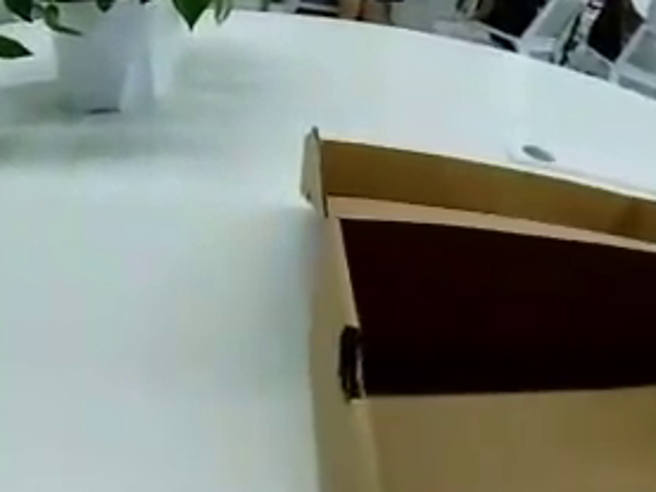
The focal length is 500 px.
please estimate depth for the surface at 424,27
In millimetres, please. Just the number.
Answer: 3008
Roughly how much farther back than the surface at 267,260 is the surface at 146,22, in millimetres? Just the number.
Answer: 117
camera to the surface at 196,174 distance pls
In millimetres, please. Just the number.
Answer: 404
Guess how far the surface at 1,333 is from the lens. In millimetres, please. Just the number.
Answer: 248
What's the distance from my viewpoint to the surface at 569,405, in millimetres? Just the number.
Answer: 242
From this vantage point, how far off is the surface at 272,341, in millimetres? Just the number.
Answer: 271
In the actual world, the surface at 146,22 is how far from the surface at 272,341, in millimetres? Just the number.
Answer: 359
